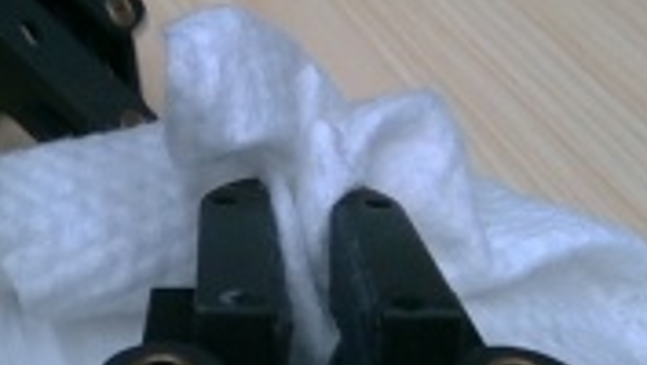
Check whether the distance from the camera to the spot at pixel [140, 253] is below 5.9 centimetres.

no

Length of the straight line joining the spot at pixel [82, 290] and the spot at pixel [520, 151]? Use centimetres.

16.2 centimetres

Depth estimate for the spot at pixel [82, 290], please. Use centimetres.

9.7 centimetres

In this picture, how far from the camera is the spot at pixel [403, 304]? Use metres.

0.076 metres

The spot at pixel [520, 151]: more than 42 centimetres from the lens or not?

no

